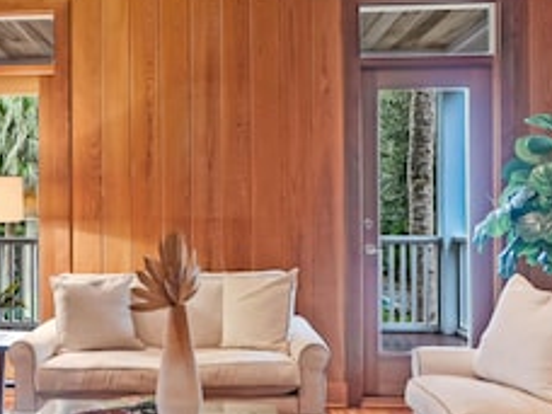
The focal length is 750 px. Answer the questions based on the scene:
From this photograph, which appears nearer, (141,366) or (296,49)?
(141,366)

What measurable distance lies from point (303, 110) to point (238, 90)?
0.42 metres

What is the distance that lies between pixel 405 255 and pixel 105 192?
212 cm

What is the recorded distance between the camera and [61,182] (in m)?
4.63

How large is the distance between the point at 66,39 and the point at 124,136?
0.72 metres

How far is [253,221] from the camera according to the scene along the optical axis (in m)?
4.68

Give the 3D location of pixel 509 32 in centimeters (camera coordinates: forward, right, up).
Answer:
(482, 138, 106)

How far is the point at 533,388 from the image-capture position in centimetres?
313

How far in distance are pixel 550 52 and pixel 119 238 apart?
2.86 metres

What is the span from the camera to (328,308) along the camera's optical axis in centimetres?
471

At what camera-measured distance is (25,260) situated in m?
5.38

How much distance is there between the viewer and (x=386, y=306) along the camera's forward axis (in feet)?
17.7

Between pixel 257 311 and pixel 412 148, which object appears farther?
pixel 412 148

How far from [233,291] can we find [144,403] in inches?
52.3

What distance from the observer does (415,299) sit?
5617 millimetres

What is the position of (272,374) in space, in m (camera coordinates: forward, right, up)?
(3.50, -0.03, -0.78)

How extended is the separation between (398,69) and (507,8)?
2.40 feet

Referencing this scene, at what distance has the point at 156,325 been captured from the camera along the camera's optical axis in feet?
13.2

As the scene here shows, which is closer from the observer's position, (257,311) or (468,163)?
(257,311)

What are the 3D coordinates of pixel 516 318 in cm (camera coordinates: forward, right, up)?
(333, 99, -47)

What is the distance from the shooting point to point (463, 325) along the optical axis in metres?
5.44
